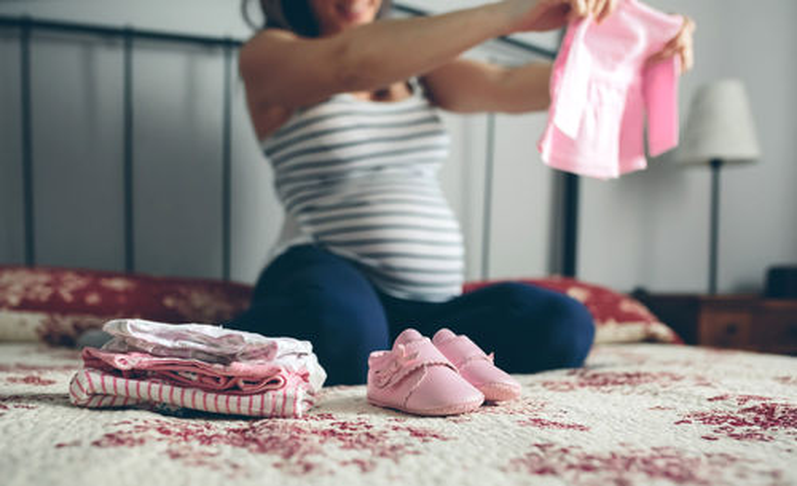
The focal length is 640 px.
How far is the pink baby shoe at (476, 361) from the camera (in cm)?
66.5
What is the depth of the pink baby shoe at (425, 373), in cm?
62.2
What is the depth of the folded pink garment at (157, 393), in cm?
57.3
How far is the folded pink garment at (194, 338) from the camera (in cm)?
59.2
